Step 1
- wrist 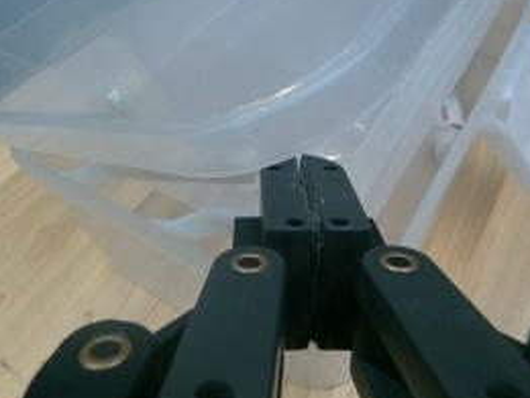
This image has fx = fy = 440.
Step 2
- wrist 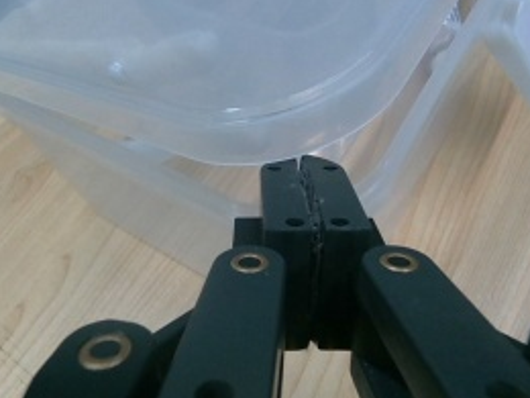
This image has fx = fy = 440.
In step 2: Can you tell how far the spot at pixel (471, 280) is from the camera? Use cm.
20.4

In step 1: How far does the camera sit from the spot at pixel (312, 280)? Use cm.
8.9

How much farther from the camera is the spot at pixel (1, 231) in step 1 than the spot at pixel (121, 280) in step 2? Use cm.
7.3

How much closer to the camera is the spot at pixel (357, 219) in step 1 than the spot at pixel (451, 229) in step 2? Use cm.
13.1

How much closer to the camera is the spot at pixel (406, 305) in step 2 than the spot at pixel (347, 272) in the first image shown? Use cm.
2.2

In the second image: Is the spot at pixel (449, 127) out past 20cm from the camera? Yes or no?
Yes

